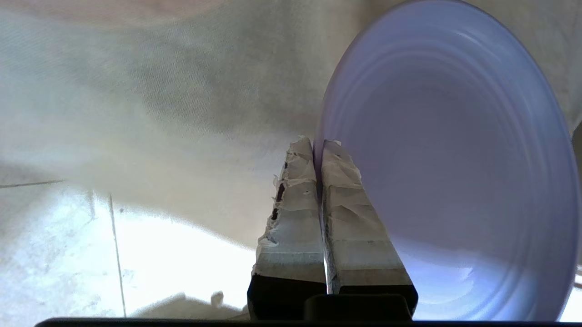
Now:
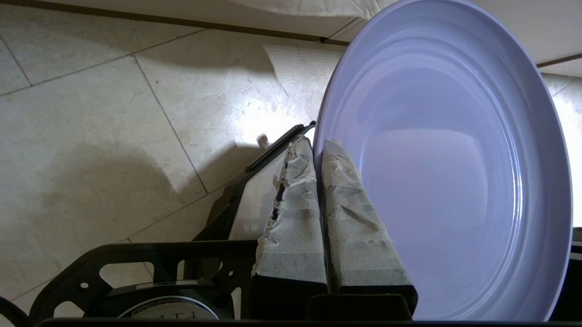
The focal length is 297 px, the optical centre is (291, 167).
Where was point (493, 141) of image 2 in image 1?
out of view
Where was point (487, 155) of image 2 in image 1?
out of view
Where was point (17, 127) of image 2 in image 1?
out of view
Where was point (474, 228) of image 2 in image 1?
out of view
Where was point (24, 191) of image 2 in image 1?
out of view
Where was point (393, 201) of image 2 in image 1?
out of view
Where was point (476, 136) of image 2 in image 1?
out of view
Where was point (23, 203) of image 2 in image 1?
out of view
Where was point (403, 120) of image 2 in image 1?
out of view
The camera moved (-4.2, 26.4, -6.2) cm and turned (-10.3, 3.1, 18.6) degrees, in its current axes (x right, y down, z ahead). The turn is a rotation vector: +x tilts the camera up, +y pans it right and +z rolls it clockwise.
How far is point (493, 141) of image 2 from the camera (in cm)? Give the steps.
In image 1: out of view, so can't triangulate
Estimated depth ≈ 18.8 cm
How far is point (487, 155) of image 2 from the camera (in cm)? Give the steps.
In image 1: out of view, so can't triangulate
Estimated depth ≈ 18.7 cm
